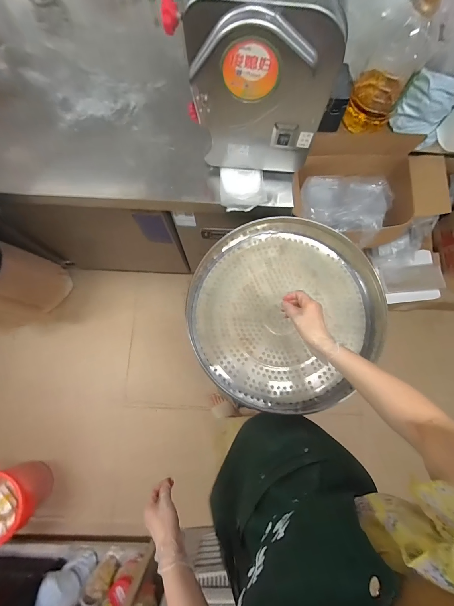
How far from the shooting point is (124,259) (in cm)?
150.9

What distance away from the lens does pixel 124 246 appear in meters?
1.474

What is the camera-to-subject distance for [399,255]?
1136 millimetres

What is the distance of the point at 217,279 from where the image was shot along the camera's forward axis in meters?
0.796

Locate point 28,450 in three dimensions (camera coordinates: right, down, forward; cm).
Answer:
(-112.9, 85.0, 154.8)

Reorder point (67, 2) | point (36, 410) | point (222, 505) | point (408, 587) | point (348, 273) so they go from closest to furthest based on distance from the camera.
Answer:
point (408, 587) → point (222, 505) → point (348, 273) → point (67, 2) → point (36, 410)

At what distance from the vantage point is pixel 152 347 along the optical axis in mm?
1441

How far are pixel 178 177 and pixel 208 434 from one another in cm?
111.0

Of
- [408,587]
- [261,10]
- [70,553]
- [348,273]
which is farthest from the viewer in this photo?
[70,553]

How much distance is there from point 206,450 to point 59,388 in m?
0.966

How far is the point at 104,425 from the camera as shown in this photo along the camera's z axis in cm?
133.0

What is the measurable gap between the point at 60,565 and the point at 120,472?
35.8 cm

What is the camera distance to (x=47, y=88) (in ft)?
2.621

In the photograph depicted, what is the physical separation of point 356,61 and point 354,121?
148 mm

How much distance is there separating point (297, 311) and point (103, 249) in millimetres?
1232

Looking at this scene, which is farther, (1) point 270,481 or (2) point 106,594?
(2) point 106,594

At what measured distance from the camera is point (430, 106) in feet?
2.722

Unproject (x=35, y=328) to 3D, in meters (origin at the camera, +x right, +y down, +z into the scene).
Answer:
(-0.980, 0.139, 1.434)

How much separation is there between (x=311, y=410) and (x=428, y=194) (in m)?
0.932

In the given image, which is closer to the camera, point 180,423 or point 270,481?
point 270,481

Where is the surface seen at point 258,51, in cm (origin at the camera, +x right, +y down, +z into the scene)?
(5.0, -39.0, 45.4)

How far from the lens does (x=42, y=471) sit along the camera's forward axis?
4.085ft

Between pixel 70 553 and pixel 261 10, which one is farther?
pixel 70 553
